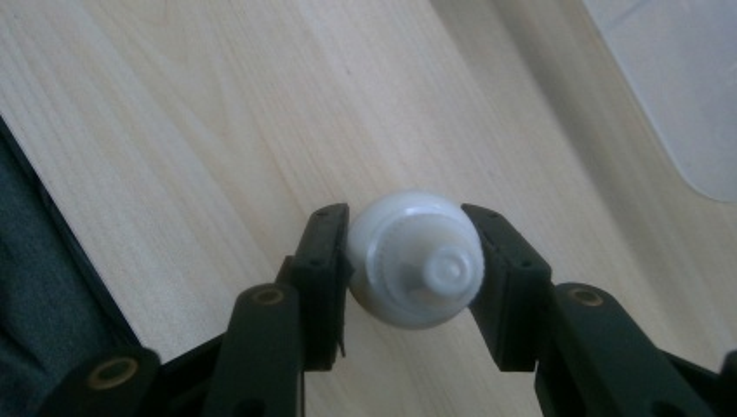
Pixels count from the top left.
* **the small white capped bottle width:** 2.8 cm
